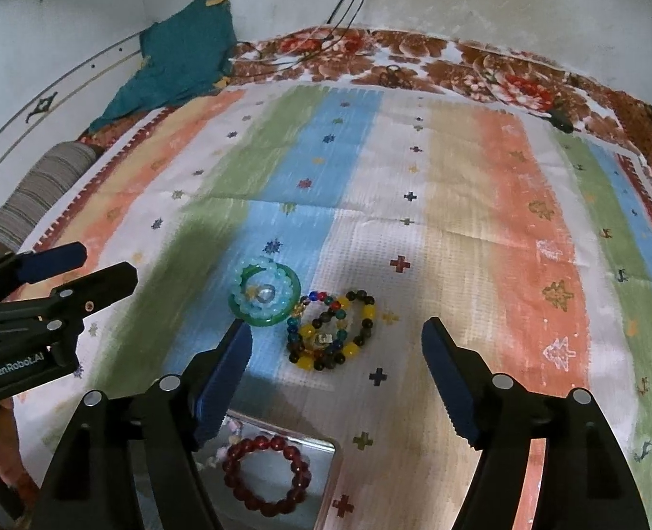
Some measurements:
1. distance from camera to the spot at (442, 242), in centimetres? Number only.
30.3
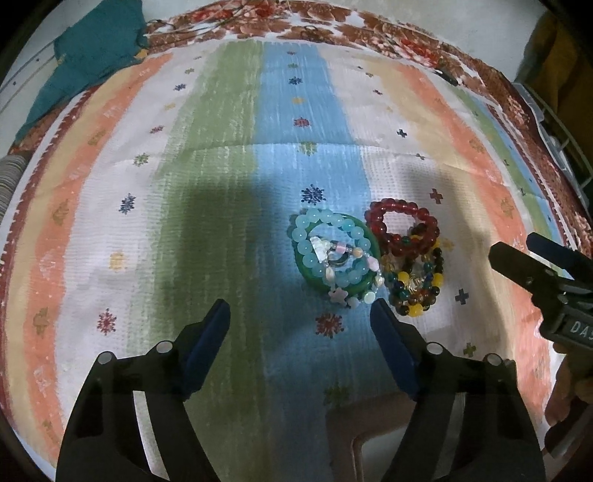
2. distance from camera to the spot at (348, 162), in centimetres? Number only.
22.8
